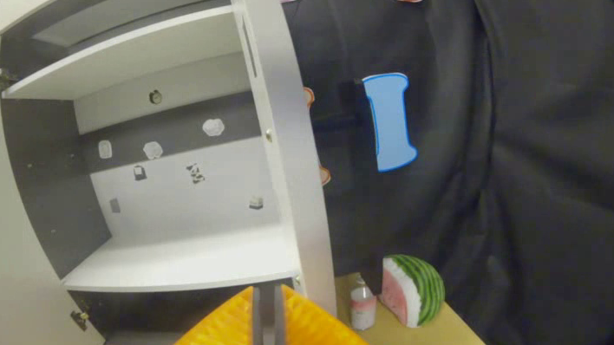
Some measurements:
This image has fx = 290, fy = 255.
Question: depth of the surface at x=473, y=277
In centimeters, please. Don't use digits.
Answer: Eighty centimetres

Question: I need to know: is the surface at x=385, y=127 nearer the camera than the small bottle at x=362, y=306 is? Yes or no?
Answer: No

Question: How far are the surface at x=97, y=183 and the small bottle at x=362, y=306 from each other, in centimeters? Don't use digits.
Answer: Seventy centimetres

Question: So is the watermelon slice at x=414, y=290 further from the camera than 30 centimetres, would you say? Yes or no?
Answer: Yes

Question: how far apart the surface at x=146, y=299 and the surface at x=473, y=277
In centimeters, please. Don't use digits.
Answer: One hundred one centimetres

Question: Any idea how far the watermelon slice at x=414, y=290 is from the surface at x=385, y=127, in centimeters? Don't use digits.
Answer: Forty-three centimetres

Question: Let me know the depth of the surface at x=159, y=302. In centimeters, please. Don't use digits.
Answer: Fifty centimetres

